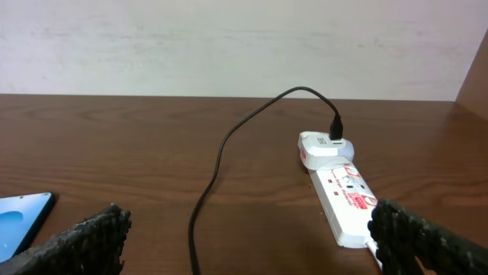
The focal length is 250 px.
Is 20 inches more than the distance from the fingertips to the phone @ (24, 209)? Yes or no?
Yes.
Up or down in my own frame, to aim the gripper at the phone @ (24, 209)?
For pointing at the phone @ (24, 209), the required vertical shift in the gripper frame is down.
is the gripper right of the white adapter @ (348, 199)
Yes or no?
No.
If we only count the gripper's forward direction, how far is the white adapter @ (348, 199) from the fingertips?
The white adapter @ (348, 199): 16.8 centimetres.
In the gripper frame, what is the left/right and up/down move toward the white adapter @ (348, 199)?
Move the gripper 12.7 centimetres to the right and 12.2 centimetres down.
